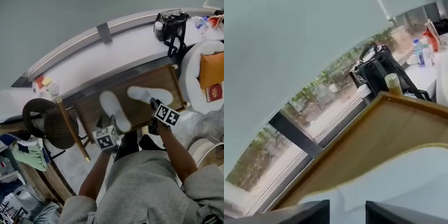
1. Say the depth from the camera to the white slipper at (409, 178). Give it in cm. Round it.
Roughly 12 cm.
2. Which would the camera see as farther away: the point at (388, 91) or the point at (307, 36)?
It would be the point at (388, 91).
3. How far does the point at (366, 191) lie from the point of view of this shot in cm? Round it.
It's about 14 cm away.
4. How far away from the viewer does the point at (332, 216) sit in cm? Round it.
The depth is 14 cm.
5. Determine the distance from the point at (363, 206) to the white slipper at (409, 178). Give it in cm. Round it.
Somewhere around 7 cm.
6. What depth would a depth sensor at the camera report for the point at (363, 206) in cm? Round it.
The camera is 13 cm from the point at (363, 206).
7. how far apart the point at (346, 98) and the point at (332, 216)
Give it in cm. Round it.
Straight line: 85 cm.
